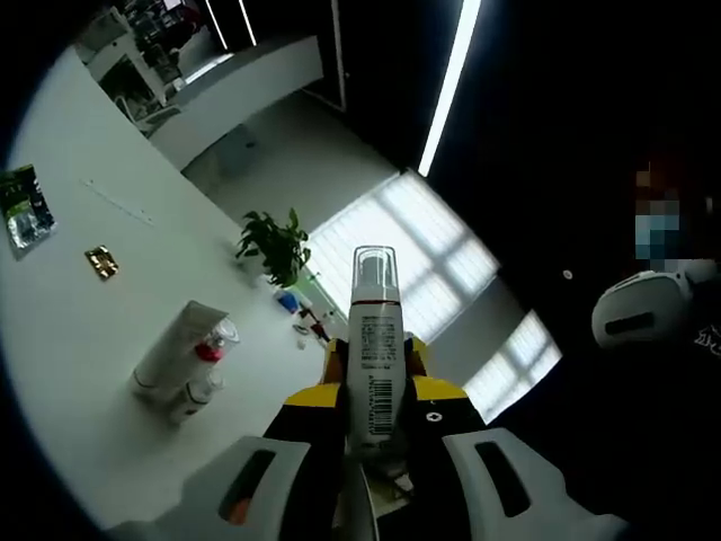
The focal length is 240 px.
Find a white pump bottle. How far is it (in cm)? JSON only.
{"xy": [373, 361], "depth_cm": 10.5}
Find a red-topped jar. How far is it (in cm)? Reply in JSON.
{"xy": [215, 339], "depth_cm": 22.6}
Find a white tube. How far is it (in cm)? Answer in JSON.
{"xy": [167, 349], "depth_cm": 17.1}
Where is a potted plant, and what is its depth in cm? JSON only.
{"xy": [276, 244], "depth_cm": 98.0}
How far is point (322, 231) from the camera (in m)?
2.712
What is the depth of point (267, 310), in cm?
95.9
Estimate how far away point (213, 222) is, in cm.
100.7
